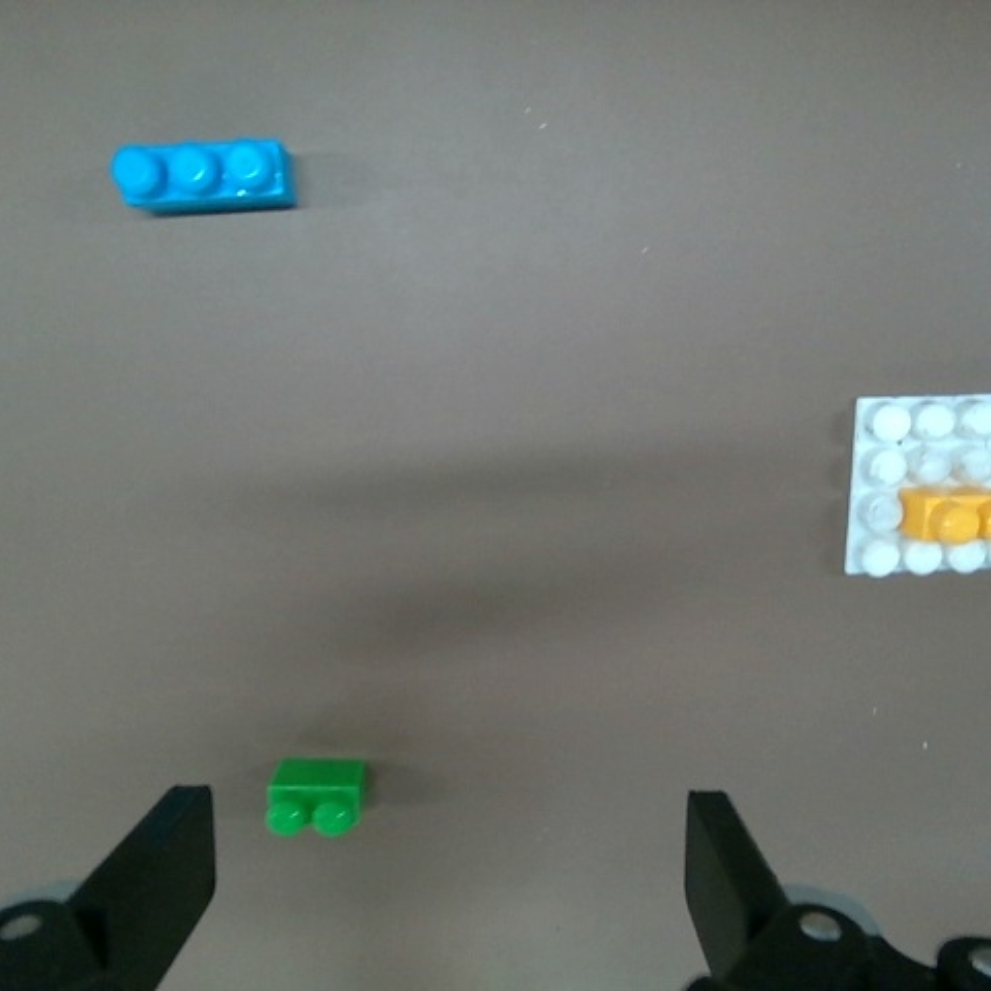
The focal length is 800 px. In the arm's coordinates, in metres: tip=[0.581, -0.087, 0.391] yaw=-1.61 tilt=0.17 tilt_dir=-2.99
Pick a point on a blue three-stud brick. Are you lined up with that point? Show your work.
Blue three-stud brick: at (197, 176)
Going straight down, the gripper lands at: (469, 451)
Offset right in the image ~ -0.152 m
Offset up in the image ~ 0.173 m
Image right, in the arm's axes = (cos(yaw), sin(yaw)) = (cos(-1.61), sin(-1.61)) = (-0.039, -0.999)
Image up, in the arm's axes = (-sin(yaw), cos(yaw)) = (0.999, -0.039)
Move = offset right * image right + offset up * image up = -0.152 * (-0.039, -0.999) + 0.173 * (0.999, -0.039) = (0.179, 0.145) m
Target = tip + move = (0.581, -0.087) + (0.179, 0.145) = (0.760, 0.058) m
Distance to move = sqrt(0.179**2 + 0.145**2) = 0.230 m
Lined up (within 0.02 m)? 0.230 >= 0.02, so no
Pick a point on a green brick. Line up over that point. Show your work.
Green brick: at (321, 793)
Going straight down, the gripper lands at: (469, 451)
Offset right in the image ~ -0.109 m
Offset up in the image ~ -0.231 m
Image right, in the arm's axes = (cos(yaw), sin(yaw)) = (cos(-1.61), sin(-1.61)) = (-0.039, -0.999)
Image up, in the arm's axes = (-sin(yaw), cos(yaw)) = (0.999, -0.039)
Move = offset right * image right + offset up * image up = -0.109 * (-0.039, -0.999) + (-0.231) * (0.999, -0.039) = (-0.227, 0.118) m
Target = tip + move = (0.581, -0.087) + (-0.227, 0.118) = (0.354, 0.031) m
Distance to move = sqrt((-0.227)**2 + 0.118**2) = 0.256 m
Lined up before moving (within 0.02 m)? 0.256 >= 0.02, so no
